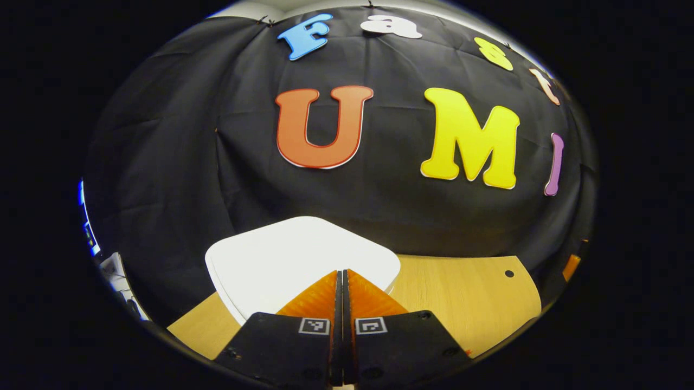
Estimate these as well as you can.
Query: In this picture, how far from the camera is the spot at [255, 112] in metres?
Result: 0.459
Query: i need the depth for the spot at [214, 194]
(Unit: metres)
Result: 0.543
Query: Would the spot at [457, 159] be more than 0.17 meters from the camera in this shot?
Result: Yes
